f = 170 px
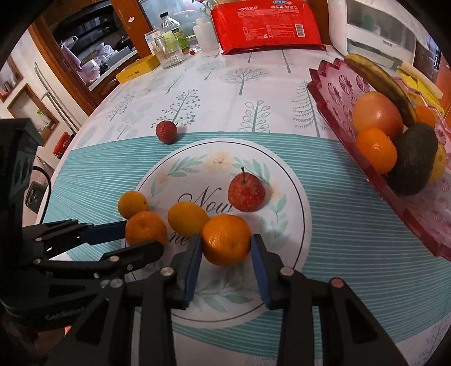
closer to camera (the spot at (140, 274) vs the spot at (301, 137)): The spot at (140, 274)
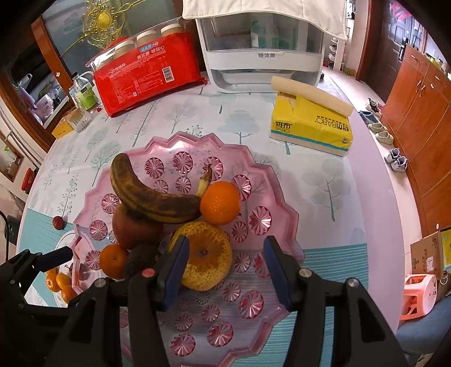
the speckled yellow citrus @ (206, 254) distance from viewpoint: 0.146 metres
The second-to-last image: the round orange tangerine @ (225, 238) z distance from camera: 0.112 metres
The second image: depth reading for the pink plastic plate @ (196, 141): 0.201 metres
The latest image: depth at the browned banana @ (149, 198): 0.158 metres
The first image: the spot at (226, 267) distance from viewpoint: 0.136 metres
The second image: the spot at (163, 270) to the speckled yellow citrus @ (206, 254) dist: 0.072 metres
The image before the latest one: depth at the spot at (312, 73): 0.128 metres
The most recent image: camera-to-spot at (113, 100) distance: 0.342 metres
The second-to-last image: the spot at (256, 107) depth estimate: 0.217 metres
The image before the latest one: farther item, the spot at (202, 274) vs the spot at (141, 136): The spot at (141, 136)
